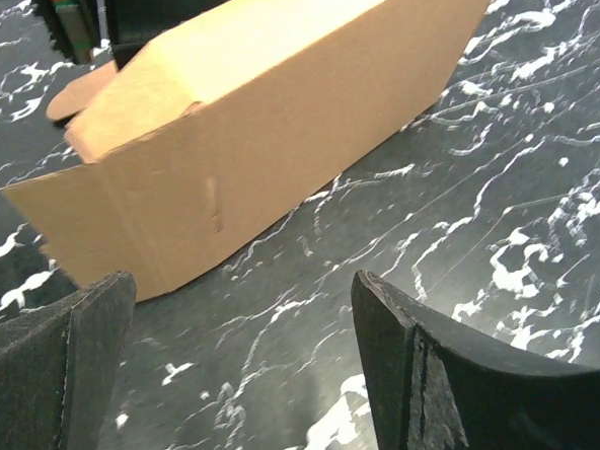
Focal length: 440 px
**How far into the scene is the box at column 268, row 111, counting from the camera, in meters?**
Close to 0.171 meters.

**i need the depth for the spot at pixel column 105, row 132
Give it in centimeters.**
Maybe 13.7 centimeters.

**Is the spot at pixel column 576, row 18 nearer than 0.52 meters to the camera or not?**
Yes.

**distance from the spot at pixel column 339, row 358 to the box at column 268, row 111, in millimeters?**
It's about 136 millimeters.

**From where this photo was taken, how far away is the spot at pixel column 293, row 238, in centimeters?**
Close to 26.8 centimeters.

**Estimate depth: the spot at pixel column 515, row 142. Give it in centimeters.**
31.4 centimeters from the camera.

